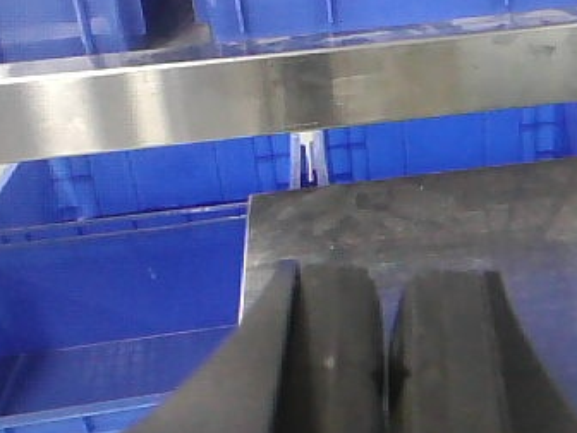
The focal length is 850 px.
Measured in 3D, the distance from pixel (12,253) to pixel (421,73) is seventy-five centimetres.
Measured from the camera, pixel (237,229) is one hundred fifteen centimetres away.
Weighing pixel (533,21) against pixel (79,377) for camera distance, the nearer is pixel (533,21).
From the camera's viewpoint, the closer of pixel (97,237) and pixel (157,195) is pixel (97,237).
The distance between the lens and pixel (12,253) is one hundred fifteen centimetres.
Pixel (421,73) has a depth from the camera of fifty-seven centimetres.
A string stretched from pixel (157,195) to pixel (97,237) would measure thirty-three centimetres.
The straight-line distance between pixel (79,377) and pixel (533,21) is eighty-one centimetres.
